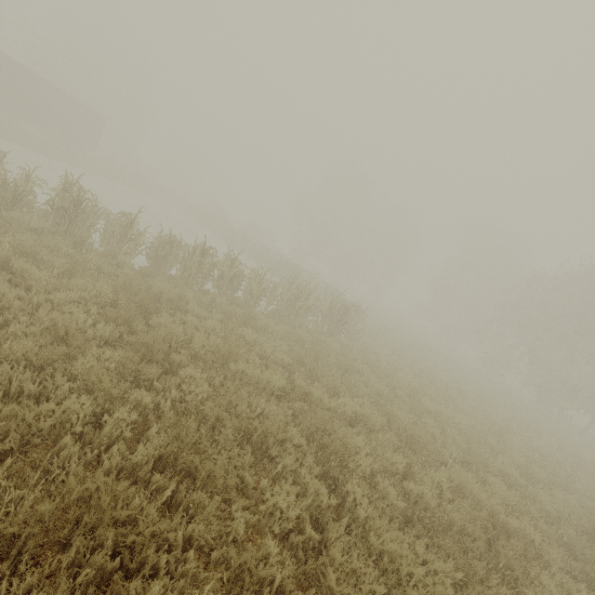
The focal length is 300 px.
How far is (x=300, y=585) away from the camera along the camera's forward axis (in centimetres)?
319

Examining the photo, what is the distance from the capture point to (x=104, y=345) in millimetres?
4676

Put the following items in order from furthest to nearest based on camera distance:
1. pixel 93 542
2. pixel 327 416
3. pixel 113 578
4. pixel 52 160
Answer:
pixel 52 160
pixel 327 416
pixel 93 542
pixel 113 578

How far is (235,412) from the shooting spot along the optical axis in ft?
15.8

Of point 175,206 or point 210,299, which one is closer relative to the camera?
point 210,299

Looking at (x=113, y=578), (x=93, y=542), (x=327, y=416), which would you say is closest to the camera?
(x=113, y=578)

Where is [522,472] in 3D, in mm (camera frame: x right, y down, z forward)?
(5663, 4420, 7504)

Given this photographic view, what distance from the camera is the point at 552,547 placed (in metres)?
5.64

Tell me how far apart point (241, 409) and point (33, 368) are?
9.49ft

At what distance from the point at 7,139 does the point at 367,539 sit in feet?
106

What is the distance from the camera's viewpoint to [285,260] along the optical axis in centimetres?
2256

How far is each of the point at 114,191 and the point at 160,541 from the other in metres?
32.3

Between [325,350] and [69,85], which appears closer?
[325,350]

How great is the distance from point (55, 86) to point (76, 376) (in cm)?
3383

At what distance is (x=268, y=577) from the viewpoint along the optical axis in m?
2.85

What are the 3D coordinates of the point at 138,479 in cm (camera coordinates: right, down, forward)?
(-172, 197, 323)

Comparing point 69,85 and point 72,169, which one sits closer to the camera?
point 72,169

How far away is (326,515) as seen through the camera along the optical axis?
382 centimetres

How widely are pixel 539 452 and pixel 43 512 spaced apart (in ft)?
51.3

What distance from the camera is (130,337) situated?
4941 mm

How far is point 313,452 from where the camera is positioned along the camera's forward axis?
4.87 meters
